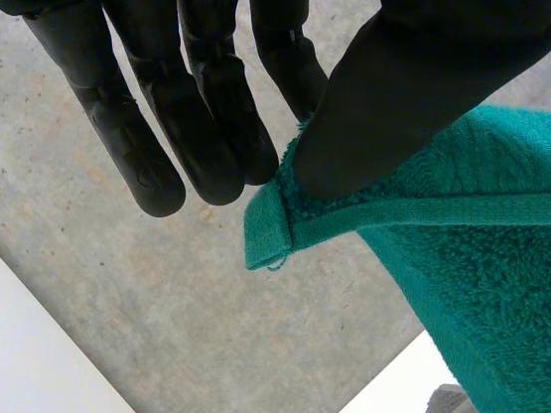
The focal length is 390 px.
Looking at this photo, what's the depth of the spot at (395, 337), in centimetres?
68.2 centimetres.
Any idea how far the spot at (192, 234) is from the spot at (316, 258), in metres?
approx 0.222 metres
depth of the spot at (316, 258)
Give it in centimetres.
Somewhere near 68.6 centimetres.
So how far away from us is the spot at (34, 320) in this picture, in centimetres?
61.4 centimetres.
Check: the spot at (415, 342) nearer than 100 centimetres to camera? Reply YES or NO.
YES
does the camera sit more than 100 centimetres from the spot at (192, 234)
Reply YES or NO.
NO
